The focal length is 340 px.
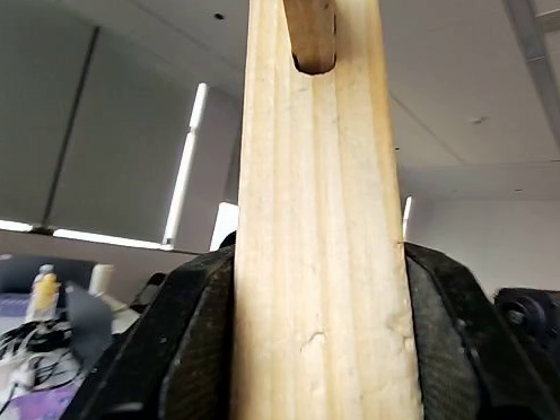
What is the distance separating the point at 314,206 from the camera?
8.3cm

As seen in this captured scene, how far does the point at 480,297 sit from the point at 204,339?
2.03 inches

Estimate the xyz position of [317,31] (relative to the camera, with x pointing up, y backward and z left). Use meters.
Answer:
(0.044, -0.086, -0.009)

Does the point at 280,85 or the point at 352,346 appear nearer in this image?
the point at 352,346

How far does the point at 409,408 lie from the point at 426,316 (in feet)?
0.06

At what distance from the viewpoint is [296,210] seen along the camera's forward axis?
0.08m

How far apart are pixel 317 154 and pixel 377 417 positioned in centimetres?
6.1

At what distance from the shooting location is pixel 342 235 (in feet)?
0.26

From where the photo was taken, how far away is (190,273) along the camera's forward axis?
0.247 feet

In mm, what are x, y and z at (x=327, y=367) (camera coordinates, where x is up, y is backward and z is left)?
(-33, -69, -10)

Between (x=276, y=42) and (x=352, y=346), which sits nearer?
(x=352, y=346)

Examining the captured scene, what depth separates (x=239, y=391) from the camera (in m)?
0.07

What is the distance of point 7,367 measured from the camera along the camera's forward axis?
0.79 m

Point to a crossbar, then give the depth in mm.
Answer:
(309, 0), 80 mm

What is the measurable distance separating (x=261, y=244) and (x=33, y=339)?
1.09 m

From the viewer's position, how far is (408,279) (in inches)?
2.99

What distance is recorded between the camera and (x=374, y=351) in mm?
68
